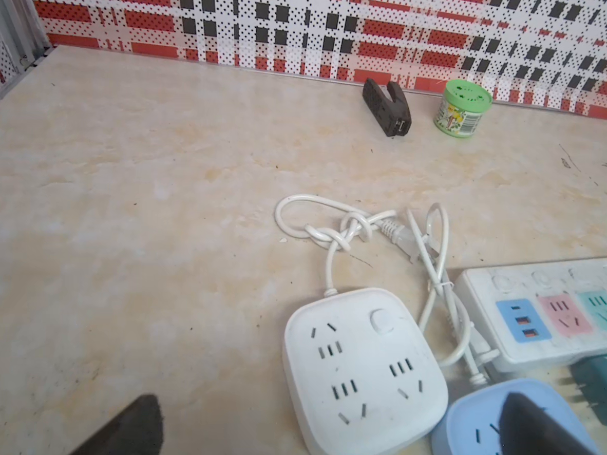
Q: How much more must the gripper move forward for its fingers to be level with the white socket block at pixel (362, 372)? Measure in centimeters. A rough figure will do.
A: ~10 centimeters.
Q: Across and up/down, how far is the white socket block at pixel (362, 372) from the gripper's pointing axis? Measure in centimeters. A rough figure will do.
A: Right by 2 centimeters and down by 10 centimeters.
